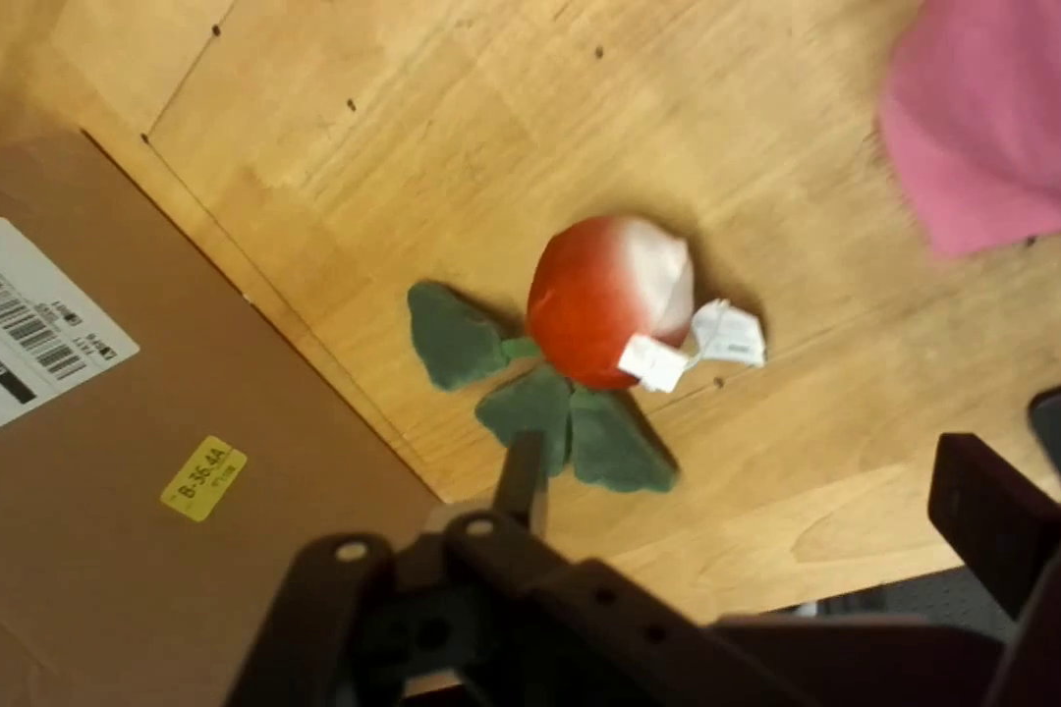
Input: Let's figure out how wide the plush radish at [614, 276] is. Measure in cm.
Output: 7.3 cm
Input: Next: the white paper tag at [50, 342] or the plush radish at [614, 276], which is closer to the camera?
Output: the plush radish
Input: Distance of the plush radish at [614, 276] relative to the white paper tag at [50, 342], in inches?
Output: 12.1 in
